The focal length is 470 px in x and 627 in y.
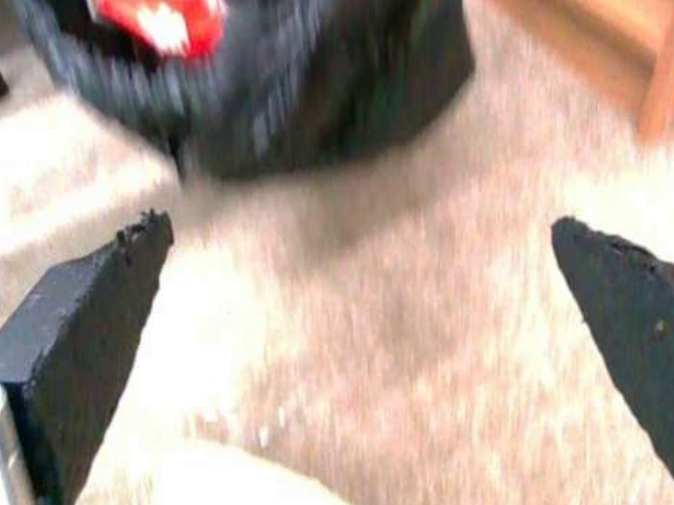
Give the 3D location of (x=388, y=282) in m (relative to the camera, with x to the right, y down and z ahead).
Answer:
(0.042, 0.018, 0.389)

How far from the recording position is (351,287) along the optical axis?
391 mm

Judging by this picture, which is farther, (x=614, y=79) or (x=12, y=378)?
(x=614, y=79)

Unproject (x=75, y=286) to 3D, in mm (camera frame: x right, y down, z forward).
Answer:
(-50, 5, 88)

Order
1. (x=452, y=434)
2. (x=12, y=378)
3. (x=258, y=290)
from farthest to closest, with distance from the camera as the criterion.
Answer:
(x=258, y=290) → (x=452, y=434) → (x=12, y=378)

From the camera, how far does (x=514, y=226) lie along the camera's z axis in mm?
402

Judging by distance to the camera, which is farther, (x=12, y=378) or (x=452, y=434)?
(x=452, y=434)

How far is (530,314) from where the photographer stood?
1.170 feet

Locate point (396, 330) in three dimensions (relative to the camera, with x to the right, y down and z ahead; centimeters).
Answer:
(4.5, 4.5, 36.4)

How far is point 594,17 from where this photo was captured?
0.441 meters

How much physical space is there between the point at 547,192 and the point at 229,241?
28.9 cm

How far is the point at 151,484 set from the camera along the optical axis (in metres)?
0.325

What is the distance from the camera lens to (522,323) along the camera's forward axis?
354 mm

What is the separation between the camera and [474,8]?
586mm

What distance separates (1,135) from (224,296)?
41.0 cm

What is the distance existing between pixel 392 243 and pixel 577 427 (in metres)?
0.173

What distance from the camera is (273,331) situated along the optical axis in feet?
1.242

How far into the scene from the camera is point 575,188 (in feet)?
1.368

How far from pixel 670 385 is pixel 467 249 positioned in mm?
312

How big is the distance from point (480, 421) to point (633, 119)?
28.0 centimetres

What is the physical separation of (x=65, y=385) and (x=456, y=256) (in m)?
0.348

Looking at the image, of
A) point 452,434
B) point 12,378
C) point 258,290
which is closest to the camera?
point 12,378

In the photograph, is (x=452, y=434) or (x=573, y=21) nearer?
(x=452, y=434)
